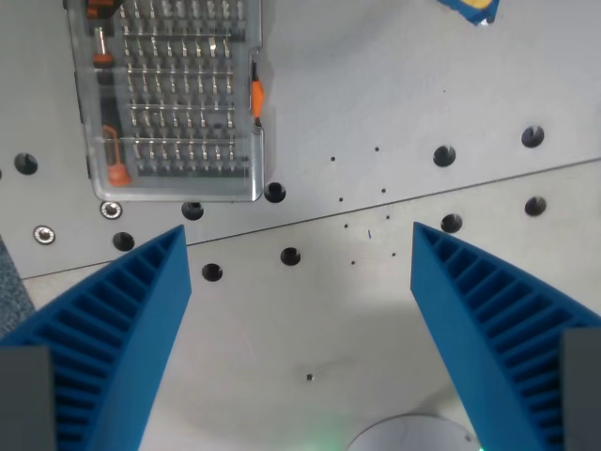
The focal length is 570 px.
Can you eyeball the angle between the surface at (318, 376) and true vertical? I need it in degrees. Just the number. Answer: 90
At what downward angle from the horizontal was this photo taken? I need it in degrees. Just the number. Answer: 66
